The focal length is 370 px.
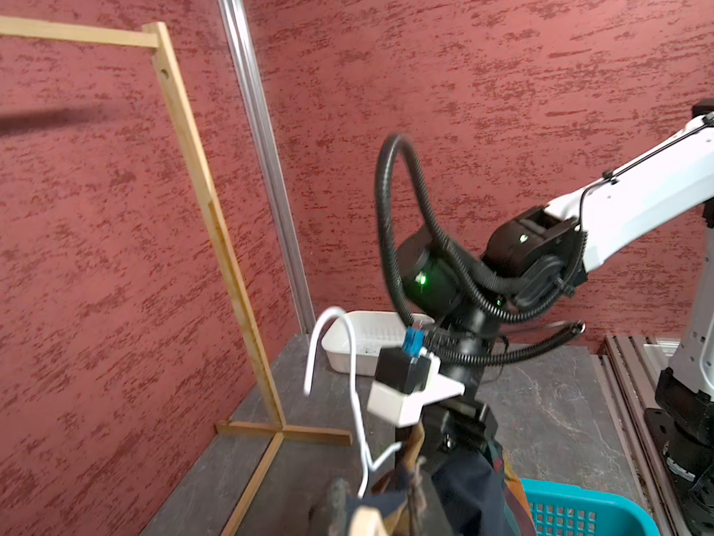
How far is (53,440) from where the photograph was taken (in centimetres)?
46.7

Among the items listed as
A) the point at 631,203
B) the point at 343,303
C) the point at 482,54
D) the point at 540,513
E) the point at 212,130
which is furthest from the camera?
the point at 343,303

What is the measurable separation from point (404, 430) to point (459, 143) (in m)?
0.583

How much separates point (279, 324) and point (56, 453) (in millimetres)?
507

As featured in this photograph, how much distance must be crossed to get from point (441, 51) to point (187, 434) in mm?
795

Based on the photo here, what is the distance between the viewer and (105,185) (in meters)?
0.536

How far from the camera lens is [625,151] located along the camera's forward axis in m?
0.643

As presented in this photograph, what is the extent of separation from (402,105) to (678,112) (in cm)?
47.3

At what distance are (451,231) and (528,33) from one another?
35.8 centimetres

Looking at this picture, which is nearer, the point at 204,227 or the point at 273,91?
the point at 204,227

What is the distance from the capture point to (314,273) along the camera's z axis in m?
0.983

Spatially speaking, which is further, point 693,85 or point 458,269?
point 693,85

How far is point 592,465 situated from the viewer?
1.722ft

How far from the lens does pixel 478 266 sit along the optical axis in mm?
329

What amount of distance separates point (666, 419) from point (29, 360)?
0.892 m

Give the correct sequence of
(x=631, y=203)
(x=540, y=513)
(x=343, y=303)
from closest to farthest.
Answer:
(x=631, y=203) → (x=540, y=513) → (x=343, y=303)

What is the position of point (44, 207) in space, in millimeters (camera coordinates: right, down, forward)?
(-374, -67, 466)

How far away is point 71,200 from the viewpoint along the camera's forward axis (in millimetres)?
494

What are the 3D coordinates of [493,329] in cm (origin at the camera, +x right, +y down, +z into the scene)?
(13.1, 5.5, 34.1)

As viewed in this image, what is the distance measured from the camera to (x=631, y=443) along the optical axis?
0.566 m

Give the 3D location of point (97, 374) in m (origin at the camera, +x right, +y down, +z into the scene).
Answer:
(-0.354, 0.138, 0.518)

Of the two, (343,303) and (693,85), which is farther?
(343,303)

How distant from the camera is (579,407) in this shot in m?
0.625
